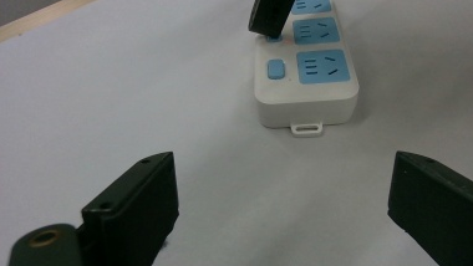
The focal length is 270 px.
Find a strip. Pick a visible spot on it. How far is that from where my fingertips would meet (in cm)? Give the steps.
Where the fingertips would meet: at (285, 164), depth ≈ 11.4 cm
Strip: at (306, 98), depth ≈ 17.6 cm
Ahead = object depth - fingertip depth = 17.6 - 11.4 = 6.2 cm
Right of the fingertips ≈ 1.9 cm
Down from the fingertips ≈ -3.9 cm
Total distance = √(ahead² + right² + down²) = √(6.2² + 1.9² + (-3.9)²) = 7.6 cm
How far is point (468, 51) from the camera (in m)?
0.226
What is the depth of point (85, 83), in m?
0.252
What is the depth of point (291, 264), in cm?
14.7
